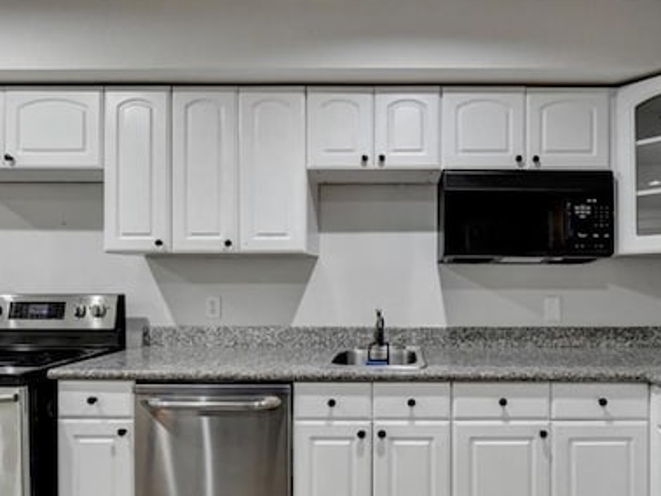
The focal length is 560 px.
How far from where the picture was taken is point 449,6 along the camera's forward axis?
2401 millimetres

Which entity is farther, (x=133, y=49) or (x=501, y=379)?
(x=133, y=49)

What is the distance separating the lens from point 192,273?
9.80 feet

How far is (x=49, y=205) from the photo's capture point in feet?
10.2

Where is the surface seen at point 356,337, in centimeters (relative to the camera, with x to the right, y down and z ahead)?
(14, 45, 284)

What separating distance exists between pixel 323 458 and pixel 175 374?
658 mm

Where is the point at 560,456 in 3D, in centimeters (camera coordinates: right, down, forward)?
(90, 81, 210)

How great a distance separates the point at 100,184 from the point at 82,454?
1391 millimetres

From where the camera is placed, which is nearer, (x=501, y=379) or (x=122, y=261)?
(x=501, y=379)

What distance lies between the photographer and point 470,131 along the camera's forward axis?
2496 millimetres

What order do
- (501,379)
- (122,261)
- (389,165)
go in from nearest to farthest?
(501,379) → (389,165) → (122,261)

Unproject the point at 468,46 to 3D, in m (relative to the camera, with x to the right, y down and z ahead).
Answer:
(0.59, -0.85, 2.37)

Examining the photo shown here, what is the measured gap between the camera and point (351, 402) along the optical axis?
220cm

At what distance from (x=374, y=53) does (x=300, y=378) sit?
1385 mm

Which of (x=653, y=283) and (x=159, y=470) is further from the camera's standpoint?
(x=653, y=283)

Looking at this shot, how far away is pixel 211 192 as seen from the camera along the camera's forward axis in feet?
8.59

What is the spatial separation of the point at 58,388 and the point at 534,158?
221 centimetres

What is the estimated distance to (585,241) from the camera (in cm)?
242

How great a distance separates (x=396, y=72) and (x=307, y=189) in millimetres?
647

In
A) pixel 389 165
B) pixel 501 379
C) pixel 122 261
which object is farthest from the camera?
pixel 122 261

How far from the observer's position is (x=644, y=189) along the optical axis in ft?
7.79

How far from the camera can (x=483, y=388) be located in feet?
7.03

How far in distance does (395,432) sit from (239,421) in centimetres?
60
